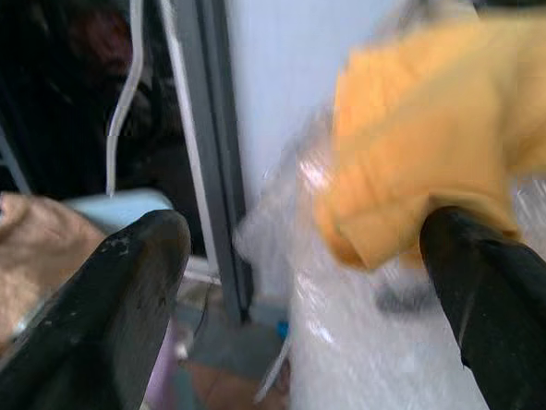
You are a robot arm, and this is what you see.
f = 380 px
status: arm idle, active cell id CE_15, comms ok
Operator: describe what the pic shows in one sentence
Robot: A blurry wrist-camera view shows two dark gripper fingers with a yellow-orange cloth near the right one, clear plastic wrapping below it, and a cluttered area with a brown cloth and a white cable on the left.
Operator: What's the distance to the point at [335, 246] from the camera position?
Robot: From the viewpoint of this photo, the point at [335, 246] is 10.1 centimeters away.
Operator: how far the point at [182, 23] from the point at [1, 96]
Robot: The estimated distance from the point at [1, 96] to the point at [182, 23] is 62.9 centimeters.
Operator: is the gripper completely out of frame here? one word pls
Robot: No
Operator: I want to know how far the point at [182, 23] is from the camera.
Robot: The estimated depth of the point at [182, 23] from the camera is 69.1 centimeters.
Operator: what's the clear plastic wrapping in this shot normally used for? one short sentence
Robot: It is normally used to cover and protect items.
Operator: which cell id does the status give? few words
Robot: Cell id CE_15
Operator: Please compute the straight-line distance between the bubble wrap near [373, 358] and the point at [466, 220].
Robot: The Euclidean distance from the bubble wrap near [373, 358] to the point at [466, 220] measures 14.9 centimeters.
